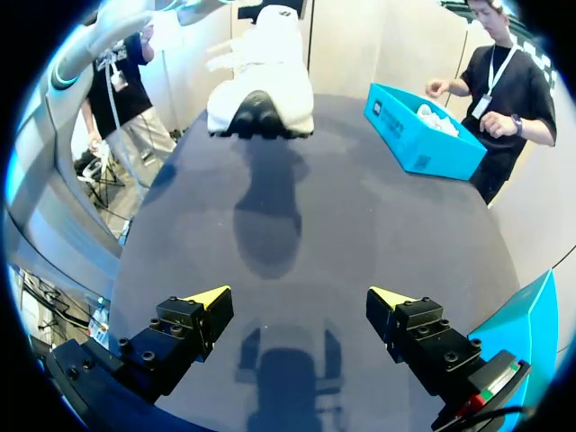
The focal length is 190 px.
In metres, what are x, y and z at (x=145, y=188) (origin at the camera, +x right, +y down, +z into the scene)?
(-1.237, -0.260, 1.116)

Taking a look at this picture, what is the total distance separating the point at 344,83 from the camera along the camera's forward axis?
1.355 m

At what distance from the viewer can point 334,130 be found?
51.7cm

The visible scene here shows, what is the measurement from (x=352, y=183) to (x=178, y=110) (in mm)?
2250

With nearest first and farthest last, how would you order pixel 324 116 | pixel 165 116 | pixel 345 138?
pixel 345 138, pixel 324 116, pixel 165 116

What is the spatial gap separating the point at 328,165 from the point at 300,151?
79 millimetres

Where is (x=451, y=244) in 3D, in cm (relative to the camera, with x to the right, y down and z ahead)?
(31.5, 4.8, 30.3)

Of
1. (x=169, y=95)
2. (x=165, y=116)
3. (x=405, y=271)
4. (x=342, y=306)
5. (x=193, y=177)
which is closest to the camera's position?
(x=342, y=306)

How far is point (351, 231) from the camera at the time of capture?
310mm

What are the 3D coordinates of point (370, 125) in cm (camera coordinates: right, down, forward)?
(24.0, -33.1, 56.5)

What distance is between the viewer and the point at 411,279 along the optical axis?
26.2 centimetres

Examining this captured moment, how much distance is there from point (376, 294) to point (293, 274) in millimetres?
178

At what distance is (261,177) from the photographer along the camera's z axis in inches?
14.73

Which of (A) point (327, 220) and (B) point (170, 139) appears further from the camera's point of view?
(B) point (170, 139)

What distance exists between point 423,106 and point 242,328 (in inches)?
32.59

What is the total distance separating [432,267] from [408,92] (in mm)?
670

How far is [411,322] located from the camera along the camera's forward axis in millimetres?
61

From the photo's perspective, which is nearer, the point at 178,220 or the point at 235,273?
the point at 235,273

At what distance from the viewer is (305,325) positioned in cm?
22.1

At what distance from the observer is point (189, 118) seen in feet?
5.576

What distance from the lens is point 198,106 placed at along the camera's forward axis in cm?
161.1

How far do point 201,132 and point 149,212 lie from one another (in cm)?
32.3

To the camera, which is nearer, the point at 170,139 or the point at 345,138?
the point at 345,138
